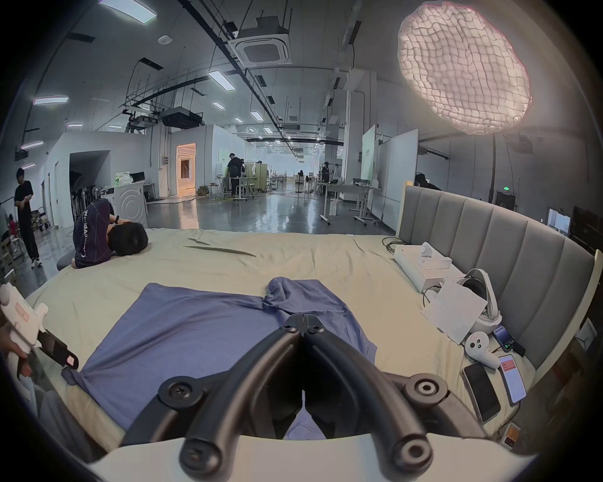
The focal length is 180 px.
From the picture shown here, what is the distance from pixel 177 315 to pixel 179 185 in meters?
8.079

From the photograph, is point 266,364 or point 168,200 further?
point 168,200

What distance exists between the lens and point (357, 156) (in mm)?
5342

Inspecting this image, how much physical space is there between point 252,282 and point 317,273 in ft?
0.774

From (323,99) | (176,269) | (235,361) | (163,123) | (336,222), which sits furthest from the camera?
(323,99)

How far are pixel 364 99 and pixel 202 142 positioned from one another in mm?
6302

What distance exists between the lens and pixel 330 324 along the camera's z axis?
1.353 ft

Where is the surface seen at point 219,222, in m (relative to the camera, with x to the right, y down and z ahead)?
(-1.582, -0.372, 3.217)

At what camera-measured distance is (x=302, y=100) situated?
19.270 ft

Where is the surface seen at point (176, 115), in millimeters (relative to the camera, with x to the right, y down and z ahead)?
(-4421, -4472, 4264)

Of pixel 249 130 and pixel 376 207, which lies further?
pixel 249 130

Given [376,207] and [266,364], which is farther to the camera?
[376,207]

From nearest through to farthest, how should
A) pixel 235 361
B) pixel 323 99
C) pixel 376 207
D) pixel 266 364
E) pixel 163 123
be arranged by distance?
pixel 266 364 < pixel 235 361 < pixel 376 207 < pixel 163 123 < pixel 323 99

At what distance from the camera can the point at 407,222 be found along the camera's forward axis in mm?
978

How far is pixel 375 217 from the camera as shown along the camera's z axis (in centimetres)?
395.5

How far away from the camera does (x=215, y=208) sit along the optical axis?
168.99 inches

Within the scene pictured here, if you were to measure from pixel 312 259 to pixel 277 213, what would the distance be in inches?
128.66

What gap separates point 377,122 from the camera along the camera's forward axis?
5103 mm

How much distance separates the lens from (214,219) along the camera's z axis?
3.387 meters

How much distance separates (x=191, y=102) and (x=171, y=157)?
247.7 cm

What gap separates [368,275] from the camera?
0.643 m

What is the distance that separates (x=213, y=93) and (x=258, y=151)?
307.7 centimetres

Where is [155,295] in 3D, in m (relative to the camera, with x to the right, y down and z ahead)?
(-0.454, 0.170, 0.420)
